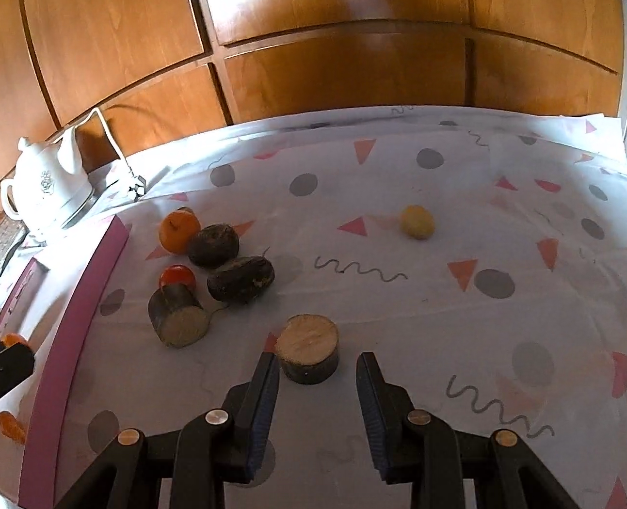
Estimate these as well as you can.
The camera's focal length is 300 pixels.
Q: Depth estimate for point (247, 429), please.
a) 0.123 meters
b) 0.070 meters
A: b) 0.070 meters
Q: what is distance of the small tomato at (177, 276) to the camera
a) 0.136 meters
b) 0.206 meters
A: b) 0.206 meters
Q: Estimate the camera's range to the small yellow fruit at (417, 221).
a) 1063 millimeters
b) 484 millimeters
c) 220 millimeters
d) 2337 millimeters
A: c) 220 millimeters
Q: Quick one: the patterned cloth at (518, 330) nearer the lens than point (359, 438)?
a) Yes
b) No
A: b) No
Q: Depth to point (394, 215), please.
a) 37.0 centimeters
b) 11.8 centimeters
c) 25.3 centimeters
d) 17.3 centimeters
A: c) 25.3 centimeters
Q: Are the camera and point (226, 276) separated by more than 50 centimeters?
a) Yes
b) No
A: b) No
